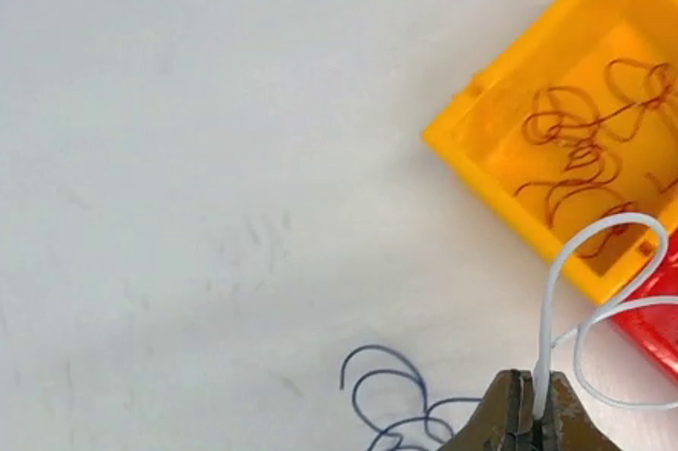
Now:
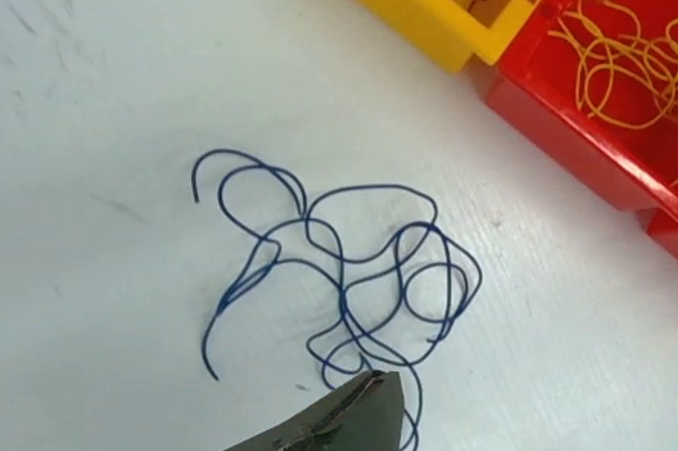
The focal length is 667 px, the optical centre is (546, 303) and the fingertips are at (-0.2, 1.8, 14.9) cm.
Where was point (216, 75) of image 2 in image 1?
[380, 283]
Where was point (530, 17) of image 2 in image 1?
[641, 269]
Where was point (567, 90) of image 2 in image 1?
[668, 335]
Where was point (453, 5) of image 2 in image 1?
[571, 253]
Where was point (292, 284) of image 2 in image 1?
out of view
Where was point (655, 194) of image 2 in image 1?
out of view
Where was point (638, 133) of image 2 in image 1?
out of view
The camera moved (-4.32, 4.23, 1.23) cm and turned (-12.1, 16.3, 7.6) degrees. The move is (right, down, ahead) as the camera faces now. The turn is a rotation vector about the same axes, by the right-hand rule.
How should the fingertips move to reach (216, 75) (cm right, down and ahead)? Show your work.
Match in image 1: (380, 283)
Lens distortion: small
Without the rotation = (380, 283) rotated by (12.1, -16.3, -7.6) degrees = (137, 167)
Parallax in y = 167 - 75 = 92 px
Pixels from centre = 167 - 303 = -136 px
Depth = (focal length · move down - pixels from centre · move ahead) / parallax = (667 · 4.23 - (-136) · 1.23) / 92 = (2821.41 - (-167.28)) / 92 = 2988.69 / 92 = 32.5 cm
Right of the camera ≈ -16.3 cm
Down from the camera ≈ -11.2 cm
From the fingertips = (right, down, depth) - fingertips = (-16.3, -11.2, 32.5) - (-0.2, 1.8, 14.9) = (-16.1, -13.0, 17.6) cm
Between the fingers? no
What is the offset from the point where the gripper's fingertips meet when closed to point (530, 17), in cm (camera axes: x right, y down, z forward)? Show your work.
Match in image 1: (641, 269)
Lens distortion: small
Without the rotation = (641, 269) rotated by (12.1, -16.3, -7.6) degrees = (434, 123)
Parallax in y = 123 - 17 = 106 px
Pixels from centre = 123 - 303 = -180 px
Depth = (focal length · move down - pixels from centre · move ahead) / parallax = (667 · 4.23 - (-180) · 1.23) / 106 = (2821.41 - (-221.4)) / 106 = 3042.81 / 106 = 28.7 cm
Right of the camera = (x - centre x) · depth / focal length = (530 - 546) · 28.7 / 667 = -0.7 cm
Down from the camera = (y - centre y) · depth / focal length = (17 - 303) · 28.7 / 667 = -12.3 cm
From the fingertips = (right, down, depth) - fingertips = (-0.7, -12.3, 28.7) - (-0.2, 1.8, 14.9) = (-0.5, -14.1, 13.8) cm
Between the fingers? no
